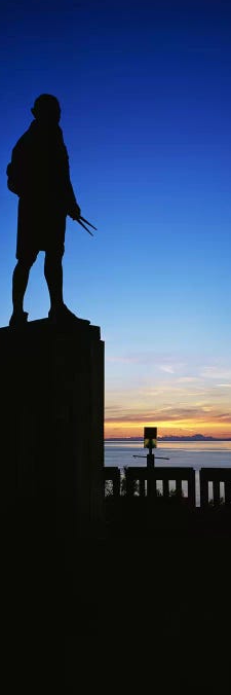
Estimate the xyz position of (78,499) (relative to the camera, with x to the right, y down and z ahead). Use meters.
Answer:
(-0.35, 1.42, 5.57)

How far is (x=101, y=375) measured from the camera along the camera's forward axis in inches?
244

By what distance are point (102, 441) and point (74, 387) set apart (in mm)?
700

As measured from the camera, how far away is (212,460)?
66082 millimetres

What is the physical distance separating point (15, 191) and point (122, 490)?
6.31m

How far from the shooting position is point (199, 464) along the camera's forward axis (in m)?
52.7

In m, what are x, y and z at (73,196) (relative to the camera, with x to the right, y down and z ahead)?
(-0.47, -1.67, 6.65)

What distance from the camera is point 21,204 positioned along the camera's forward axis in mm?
6674

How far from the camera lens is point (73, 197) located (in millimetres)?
6640

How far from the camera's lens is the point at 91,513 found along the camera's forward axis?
5.76 meters

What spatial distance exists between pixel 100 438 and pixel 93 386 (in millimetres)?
543

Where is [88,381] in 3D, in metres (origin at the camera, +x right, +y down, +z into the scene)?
(-0.27, 0.35, 5.98)

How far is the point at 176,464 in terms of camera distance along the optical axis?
5554cm

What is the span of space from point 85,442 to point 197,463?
51.3 metres

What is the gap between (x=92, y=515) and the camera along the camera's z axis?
5.77 metres

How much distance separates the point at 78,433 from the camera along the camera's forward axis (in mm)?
5765

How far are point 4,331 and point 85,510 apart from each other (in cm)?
209
